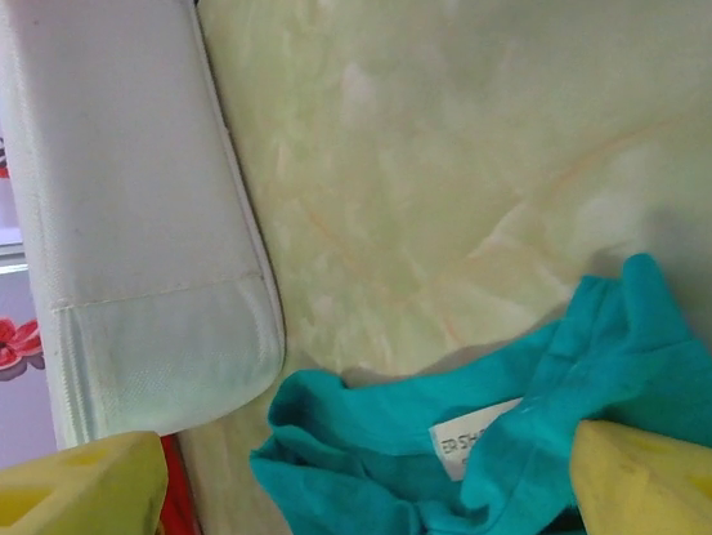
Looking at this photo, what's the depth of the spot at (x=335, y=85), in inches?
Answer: Roughly 6.6 in.
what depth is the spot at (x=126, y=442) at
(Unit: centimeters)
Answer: Looks like 8.5 cm.
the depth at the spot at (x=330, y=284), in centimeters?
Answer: Roughly 19.3 cm.
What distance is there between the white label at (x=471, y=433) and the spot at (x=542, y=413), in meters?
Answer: It's about 0.035 m.
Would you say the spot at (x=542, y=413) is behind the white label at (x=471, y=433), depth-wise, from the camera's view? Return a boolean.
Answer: false
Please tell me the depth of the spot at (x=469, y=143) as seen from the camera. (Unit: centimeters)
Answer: Maybe 12.5 cm.
